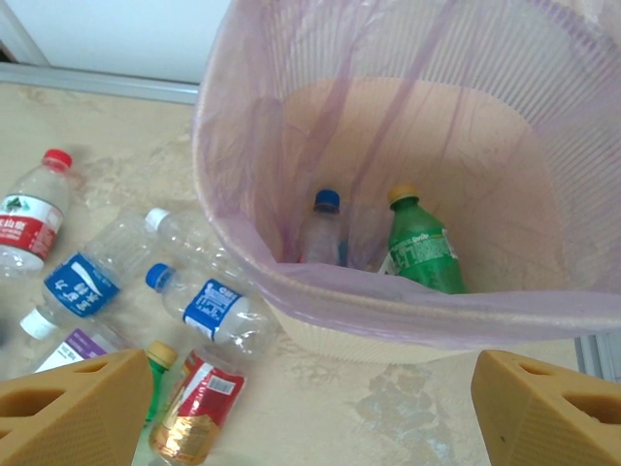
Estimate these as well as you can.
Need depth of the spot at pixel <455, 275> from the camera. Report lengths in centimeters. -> 36.4
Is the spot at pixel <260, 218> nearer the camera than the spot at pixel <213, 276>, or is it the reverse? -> spot at pixel <260, 218>
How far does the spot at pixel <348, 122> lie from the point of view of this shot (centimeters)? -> 36.4
